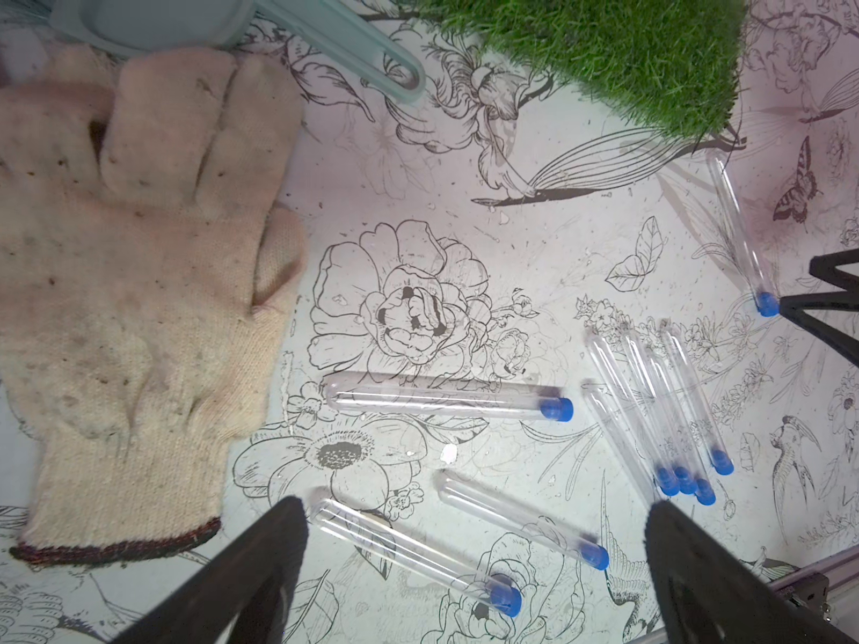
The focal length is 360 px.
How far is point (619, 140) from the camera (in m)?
0.263
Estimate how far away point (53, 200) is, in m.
0.135
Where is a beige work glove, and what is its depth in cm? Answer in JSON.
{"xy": [143, 266], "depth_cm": 14.9}
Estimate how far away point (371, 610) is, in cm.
22.0
